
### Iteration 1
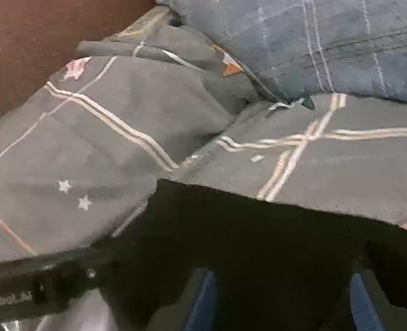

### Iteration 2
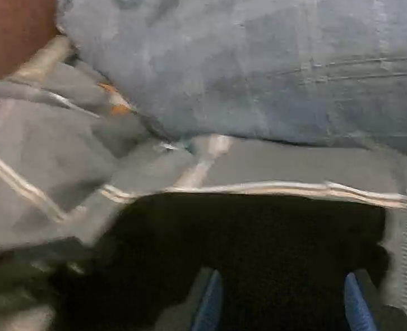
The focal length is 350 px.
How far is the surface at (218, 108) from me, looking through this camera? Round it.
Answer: 43 centimeters
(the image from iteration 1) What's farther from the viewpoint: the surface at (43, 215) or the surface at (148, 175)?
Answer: The surface at (148, 175)
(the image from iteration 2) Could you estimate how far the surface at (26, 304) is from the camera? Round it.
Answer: 14 centimeters
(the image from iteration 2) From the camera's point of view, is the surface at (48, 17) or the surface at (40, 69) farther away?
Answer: The surface at (48, 17)
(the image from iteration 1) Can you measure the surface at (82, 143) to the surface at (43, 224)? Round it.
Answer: 12 centimeters
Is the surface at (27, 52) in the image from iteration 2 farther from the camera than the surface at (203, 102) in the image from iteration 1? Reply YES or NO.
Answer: YES
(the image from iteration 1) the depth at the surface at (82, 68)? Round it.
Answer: 54 centimeters
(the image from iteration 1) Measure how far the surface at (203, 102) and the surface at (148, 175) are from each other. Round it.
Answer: 14 centimeters
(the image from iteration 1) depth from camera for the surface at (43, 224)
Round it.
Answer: 35 centimeters
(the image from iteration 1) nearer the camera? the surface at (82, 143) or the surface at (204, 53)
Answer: The surface at (82, 143)
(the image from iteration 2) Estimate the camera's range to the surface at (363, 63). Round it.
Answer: 30 centimeters
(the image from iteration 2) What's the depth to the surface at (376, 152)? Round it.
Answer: 32 centimeters
